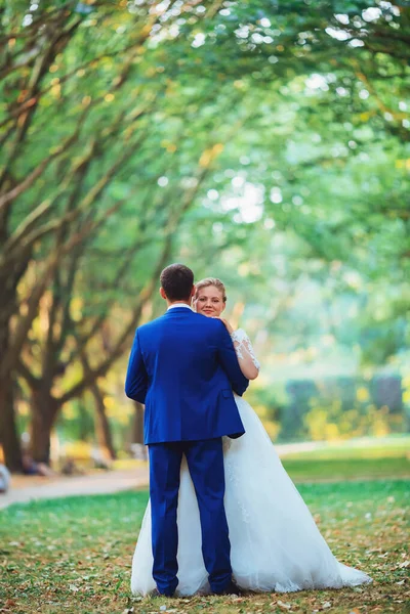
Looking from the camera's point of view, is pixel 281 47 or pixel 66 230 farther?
pixel 66 230

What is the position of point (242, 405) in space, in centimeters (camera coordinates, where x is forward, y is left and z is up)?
(1094, -24, -63)

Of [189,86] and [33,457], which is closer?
[189,86]

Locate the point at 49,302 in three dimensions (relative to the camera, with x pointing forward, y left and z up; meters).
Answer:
(43.68, 3.97, 0.12)

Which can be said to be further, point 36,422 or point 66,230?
point 36,422

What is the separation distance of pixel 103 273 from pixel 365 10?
28232mm

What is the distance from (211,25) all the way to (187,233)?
31.2 m

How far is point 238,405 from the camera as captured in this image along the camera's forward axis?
10920 mm

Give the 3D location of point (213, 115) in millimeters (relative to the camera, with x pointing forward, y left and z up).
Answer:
(32563, -166, 3658)

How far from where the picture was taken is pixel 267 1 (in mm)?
18120

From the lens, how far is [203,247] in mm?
51376

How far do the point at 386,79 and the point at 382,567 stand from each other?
11386 millimetres

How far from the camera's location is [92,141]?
2887 centimetres

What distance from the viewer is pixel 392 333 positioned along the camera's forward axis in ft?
216

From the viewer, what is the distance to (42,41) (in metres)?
23.1

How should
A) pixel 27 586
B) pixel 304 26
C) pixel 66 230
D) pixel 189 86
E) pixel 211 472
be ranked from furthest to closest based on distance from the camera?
pixel 66 230
pixel 189 86
pixel 304 26
pixel 27 586
pixel 211 472

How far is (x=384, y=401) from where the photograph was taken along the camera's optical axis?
74801mm

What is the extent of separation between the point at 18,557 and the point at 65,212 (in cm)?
1987

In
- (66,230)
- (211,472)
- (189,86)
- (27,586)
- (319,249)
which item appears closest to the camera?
(211,472)

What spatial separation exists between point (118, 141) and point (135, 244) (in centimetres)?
578

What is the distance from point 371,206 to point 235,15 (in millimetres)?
14683

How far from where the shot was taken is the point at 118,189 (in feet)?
123

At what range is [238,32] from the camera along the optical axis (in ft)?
67.7
